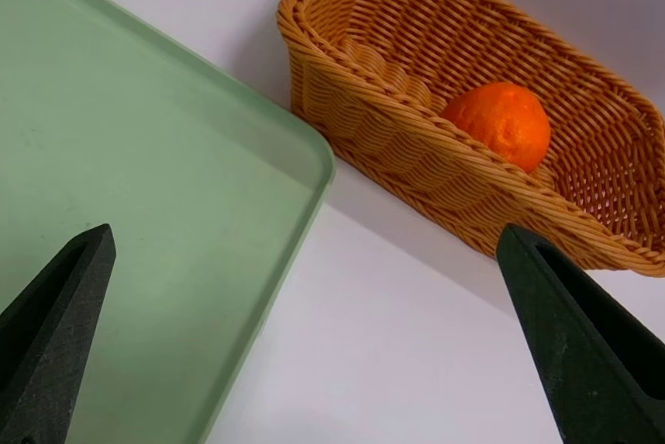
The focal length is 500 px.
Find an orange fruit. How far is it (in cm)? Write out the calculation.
Pixel: (499, 113)
Endpoints: (468, 91), (548, 146)
Apparent span = √((548 − 468)² + (146 − 91)²) = 97 px
True span ≈ 6.4 cm
Distance from the camera = focal length × true span / apparent span = 500 × 6.4 / 97 = 33.0 cm
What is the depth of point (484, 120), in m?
0.327
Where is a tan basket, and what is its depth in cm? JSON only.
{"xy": [399, 42], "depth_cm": 42.6}
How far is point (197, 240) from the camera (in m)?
0.296
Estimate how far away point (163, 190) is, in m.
0.304
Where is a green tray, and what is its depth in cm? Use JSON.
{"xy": [113, 135], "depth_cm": 31.0}
